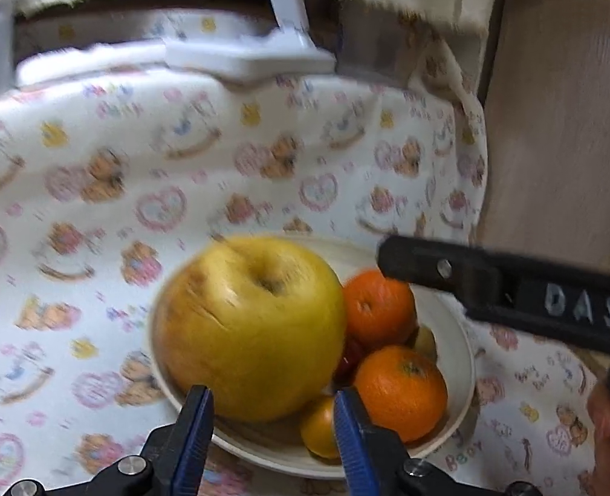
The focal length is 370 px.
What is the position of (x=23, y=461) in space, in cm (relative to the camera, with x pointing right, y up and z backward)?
(-13.9, -10.1, -12.0)

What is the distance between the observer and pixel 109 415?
15.9 centimetres

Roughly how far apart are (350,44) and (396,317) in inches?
10.05

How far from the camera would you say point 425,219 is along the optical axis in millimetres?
366

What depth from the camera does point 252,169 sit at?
0.28 m

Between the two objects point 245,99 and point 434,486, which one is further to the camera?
point 245,99

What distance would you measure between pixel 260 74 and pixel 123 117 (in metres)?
0.09

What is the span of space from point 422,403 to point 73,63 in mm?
302

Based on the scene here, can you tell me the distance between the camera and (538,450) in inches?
7.34

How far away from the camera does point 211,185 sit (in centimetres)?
26.3

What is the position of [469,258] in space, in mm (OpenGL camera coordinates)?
(54, -2, -113)

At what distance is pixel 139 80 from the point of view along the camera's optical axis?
0.666 ft

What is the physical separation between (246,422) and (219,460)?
24 millimetres

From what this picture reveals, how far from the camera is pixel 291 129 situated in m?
0.27

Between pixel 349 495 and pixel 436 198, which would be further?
pixel 436 198

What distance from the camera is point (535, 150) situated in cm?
31.7

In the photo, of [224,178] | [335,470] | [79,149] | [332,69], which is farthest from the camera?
[332,69]

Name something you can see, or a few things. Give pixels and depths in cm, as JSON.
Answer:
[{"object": "cream plate", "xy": [454, 319], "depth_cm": 23.5}, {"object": "big yellow apple", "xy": [251, 335], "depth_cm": 13.6}]
